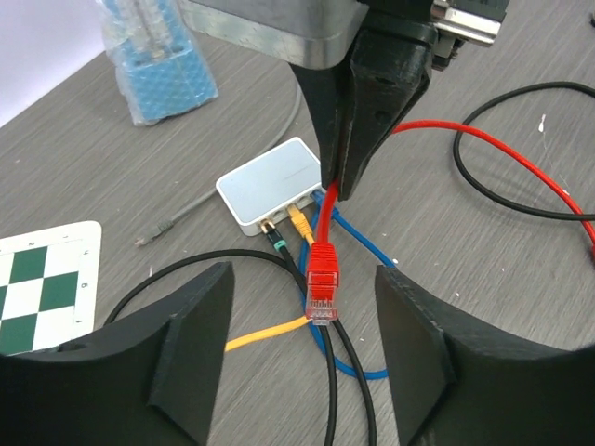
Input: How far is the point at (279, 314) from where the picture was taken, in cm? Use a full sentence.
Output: The point at (279, 314) appears at a camera distance of 36.6 centimeters.
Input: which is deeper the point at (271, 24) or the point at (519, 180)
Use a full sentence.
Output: Comparing the point at (271, 24) with the point at (519, 180), the object at greater depth is the point at (519, 180).
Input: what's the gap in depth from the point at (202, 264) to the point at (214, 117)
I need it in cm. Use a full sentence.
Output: Taking the point at (202, 264) as the reference, the point at (214, 117) is farther away by 9.3 centimeters.
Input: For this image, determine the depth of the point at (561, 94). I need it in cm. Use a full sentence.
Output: From where the picture was taken, the point at (561, 94) is about 44.7 centimeters away.
